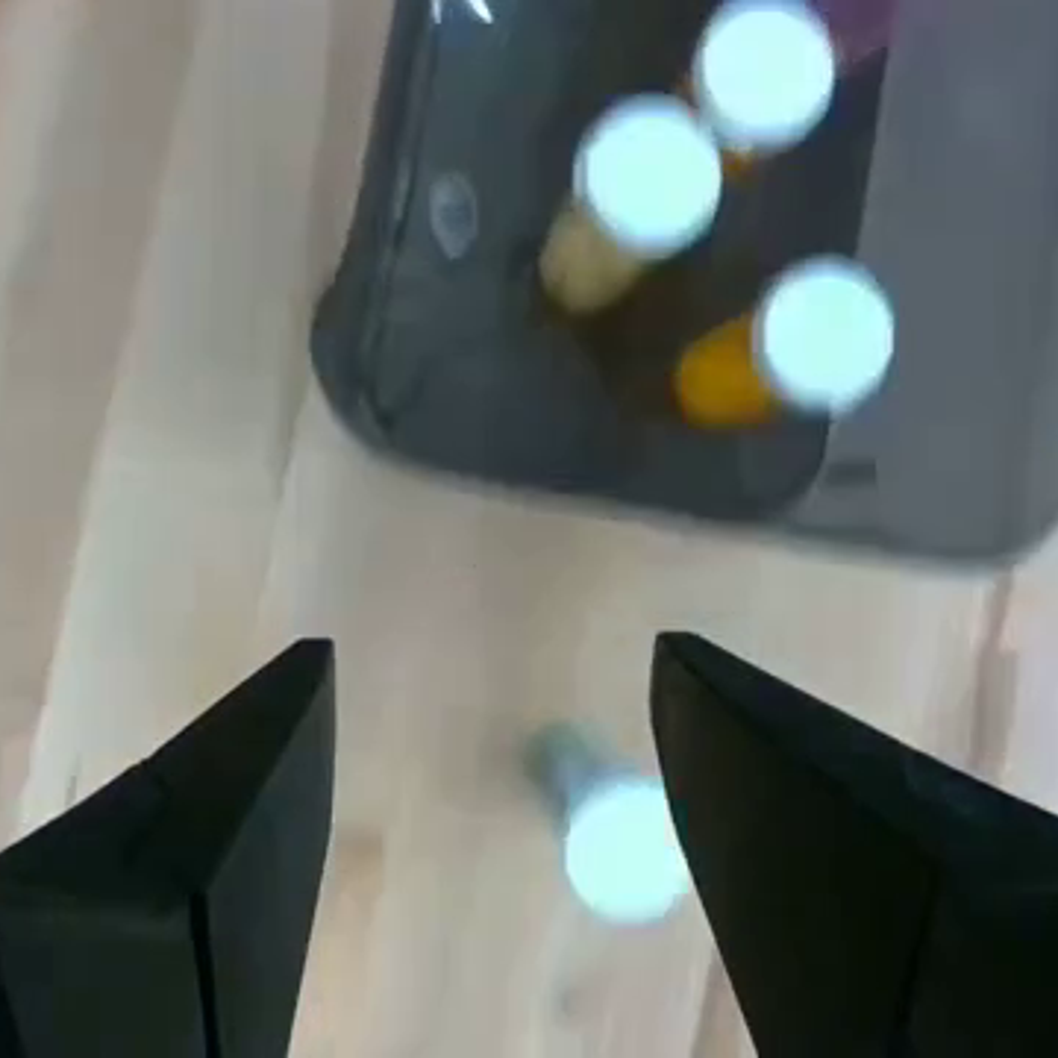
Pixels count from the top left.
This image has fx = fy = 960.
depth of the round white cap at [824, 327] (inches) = 7.2
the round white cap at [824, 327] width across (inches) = 1.1
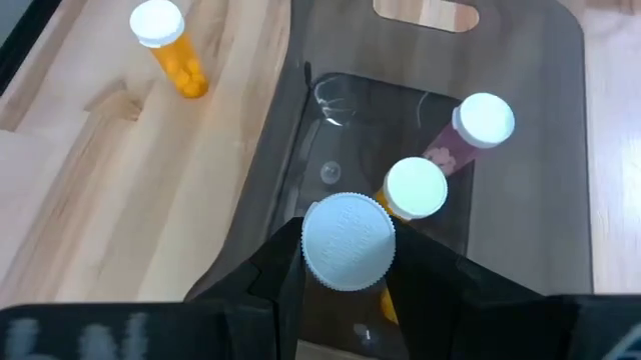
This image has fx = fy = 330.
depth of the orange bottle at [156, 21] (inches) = 6.8
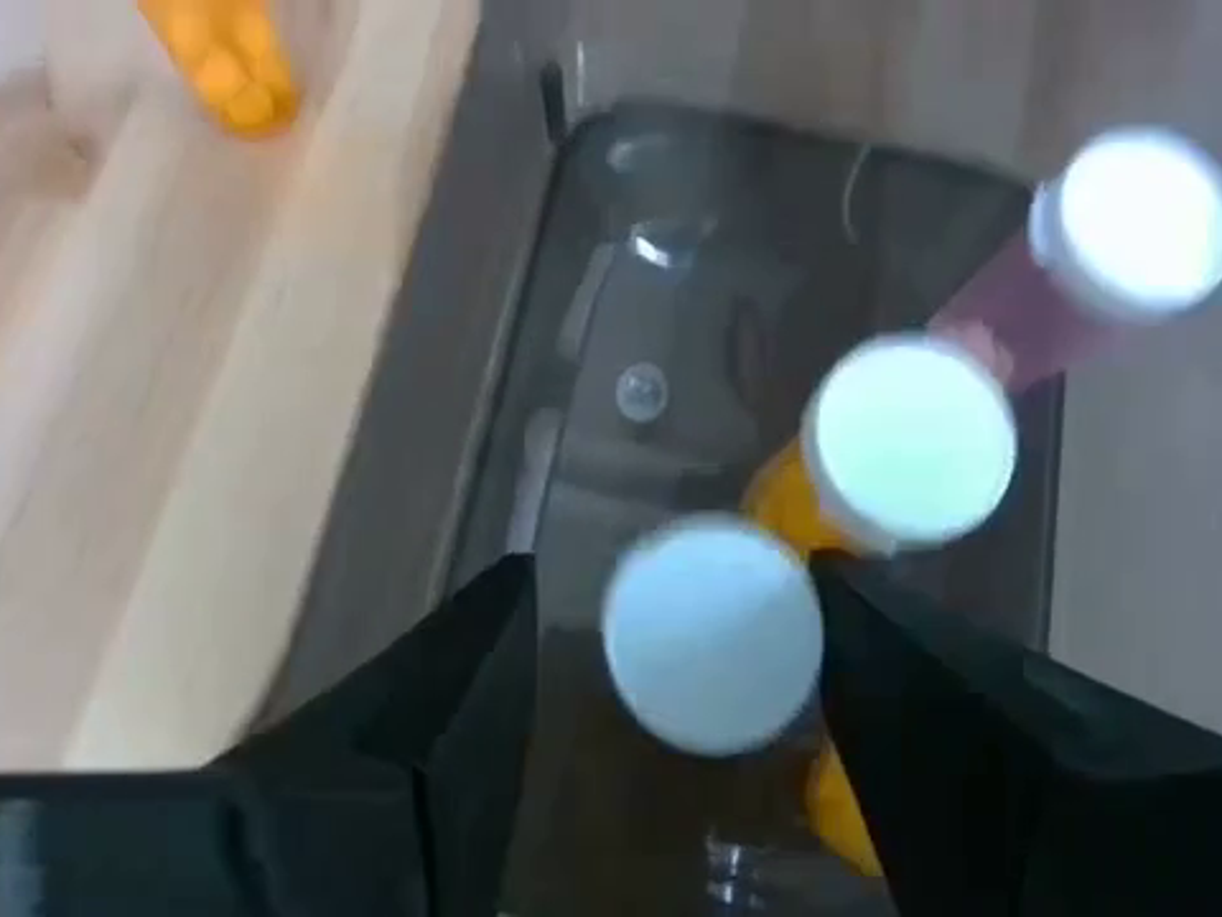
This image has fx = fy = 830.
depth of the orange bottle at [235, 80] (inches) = 7.0
